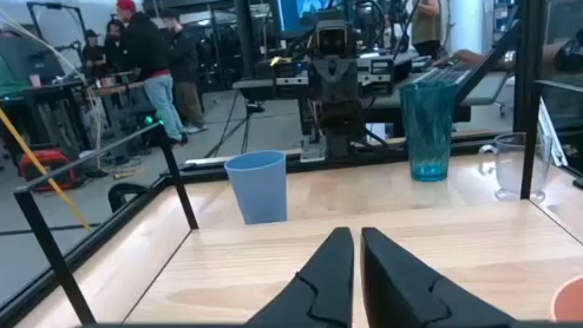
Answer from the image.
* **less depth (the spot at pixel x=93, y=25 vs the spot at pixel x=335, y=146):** the spot at pixel x=335, y=146
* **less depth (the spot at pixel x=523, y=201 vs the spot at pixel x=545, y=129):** the spot at pixel x=523, y=201
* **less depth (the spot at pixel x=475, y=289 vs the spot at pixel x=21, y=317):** the spot at pixel x=475, y=289
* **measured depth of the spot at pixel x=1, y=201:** 394.4 centimeters
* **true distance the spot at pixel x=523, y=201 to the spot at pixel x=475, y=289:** 18.6 centimeters
